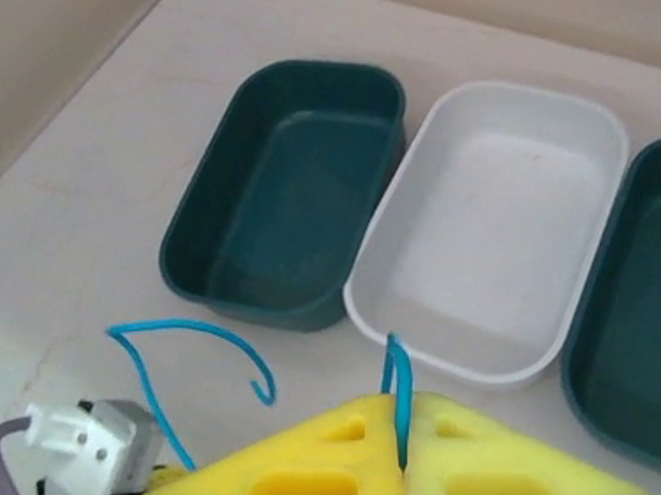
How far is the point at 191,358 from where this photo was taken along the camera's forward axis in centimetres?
59.1

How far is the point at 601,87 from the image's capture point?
60.9 cm

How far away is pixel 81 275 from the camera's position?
0.660m

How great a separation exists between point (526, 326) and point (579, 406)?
0.098 m

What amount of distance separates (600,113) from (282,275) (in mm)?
293

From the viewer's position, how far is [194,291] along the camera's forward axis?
58.4cm

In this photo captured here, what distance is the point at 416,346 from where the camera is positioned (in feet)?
1.779

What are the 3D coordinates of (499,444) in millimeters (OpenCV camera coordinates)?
(19, 21, 76)

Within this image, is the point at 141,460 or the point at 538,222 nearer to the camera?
the point at 141,460

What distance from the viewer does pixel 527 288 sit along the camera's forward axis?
21.15 inches

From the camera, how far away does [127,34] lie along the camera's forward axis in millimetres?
867

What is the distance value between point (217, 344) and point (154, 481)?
6.91 inches

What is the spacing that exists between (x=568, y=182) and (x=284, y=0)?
396mm

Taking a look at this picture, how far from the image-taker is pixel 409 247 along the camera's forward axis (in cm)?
57.6

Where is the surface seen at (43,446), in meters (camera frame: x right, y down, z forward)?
(-0.151, 0.105, 0.392)

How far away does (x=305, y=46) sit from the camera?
2.390 feet

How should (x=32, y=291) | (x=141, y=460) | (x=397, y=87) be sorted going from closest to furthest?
(x=141, y=460)
(x=397, y=87)
(x=32, y=291)

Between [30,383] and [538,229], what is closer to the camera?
[538,229]

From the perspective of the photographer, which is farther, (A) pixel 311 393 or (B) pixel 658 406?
(A) pixel 311 393

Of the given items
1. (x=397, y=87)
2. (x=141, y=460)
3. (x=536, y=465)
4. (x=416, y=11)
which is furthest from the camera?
(x=416, y=11)

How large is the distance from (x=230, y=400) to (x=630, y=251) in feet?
1.097

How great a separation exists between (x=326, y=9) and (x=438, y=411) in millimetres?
720

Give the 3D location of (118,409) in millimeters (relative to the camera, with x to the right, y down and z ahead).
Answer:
(-115, 88, 402)
